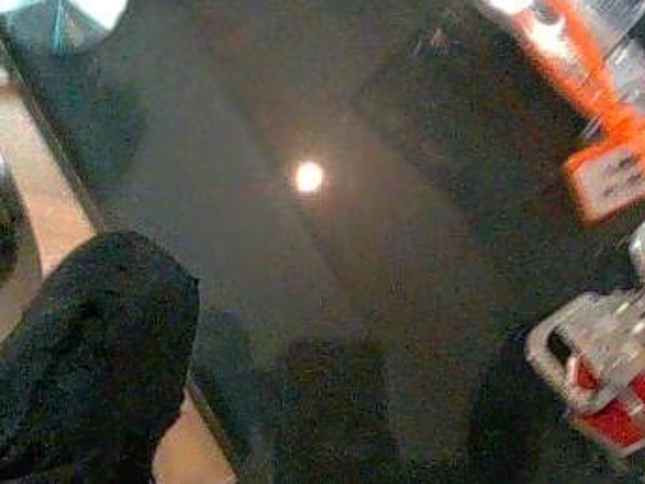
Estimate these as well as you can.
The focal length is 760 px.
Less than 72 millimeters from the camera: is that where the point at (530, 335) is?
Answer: nope
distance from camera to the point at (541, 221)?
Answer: Looks like 156 millimeters.
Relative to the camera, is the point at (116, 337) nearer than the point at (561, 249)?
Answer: yep
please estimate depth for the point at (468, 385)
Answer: About 152 millimeters.
